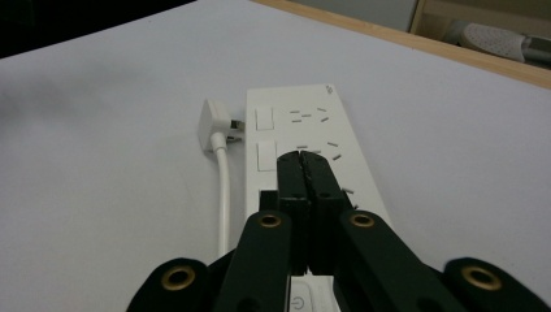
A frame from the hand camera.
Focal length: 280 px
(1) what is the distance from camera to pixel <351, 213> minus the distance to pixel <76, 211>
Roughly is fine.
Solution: approx. -131 millimetres
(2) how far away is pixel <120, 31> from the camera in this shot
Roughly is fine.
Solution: approx. 447 millimetres
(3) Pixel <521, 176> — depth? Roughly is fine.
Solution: approx. 214 millimetres
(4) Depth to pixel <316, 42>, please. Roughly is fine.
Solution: approx. 392 millimetres
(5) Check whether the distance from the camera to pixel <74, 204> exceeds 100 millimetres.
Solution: yes
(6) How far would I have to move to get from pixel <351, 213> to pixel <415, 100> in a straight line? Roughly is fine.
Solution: approx. 257 millimetres
